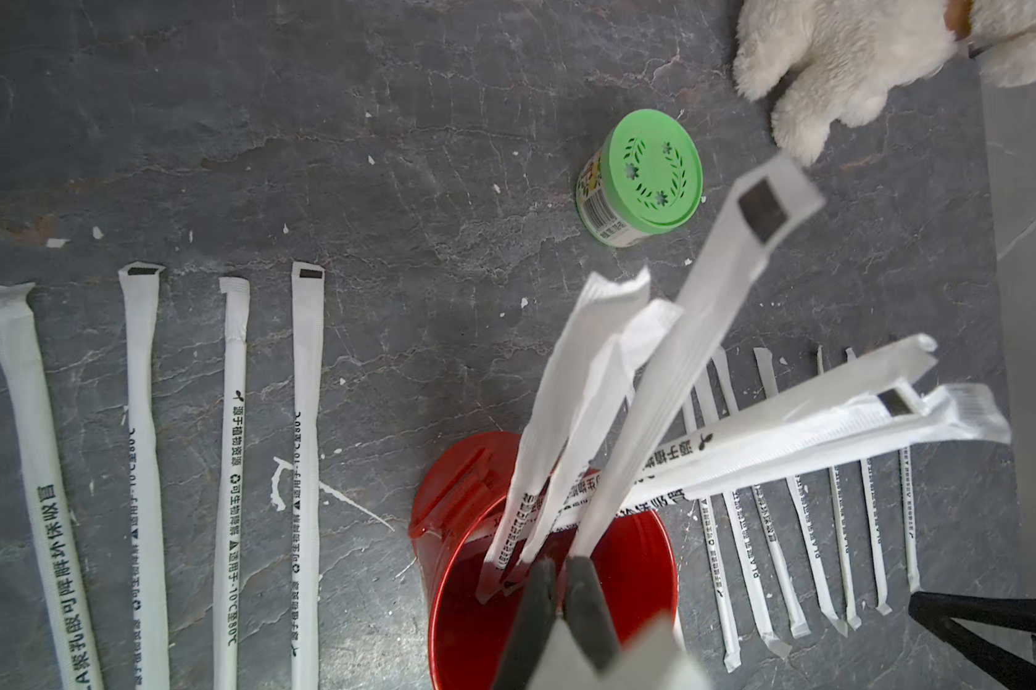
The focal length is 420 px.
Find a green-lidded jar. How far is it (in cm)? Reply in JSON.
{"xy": [638, 188], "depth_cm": 24.5}
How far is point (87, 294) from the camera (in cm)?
18.5
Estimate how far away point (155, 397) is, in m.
0.192
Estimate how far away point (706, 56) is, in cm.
33.9
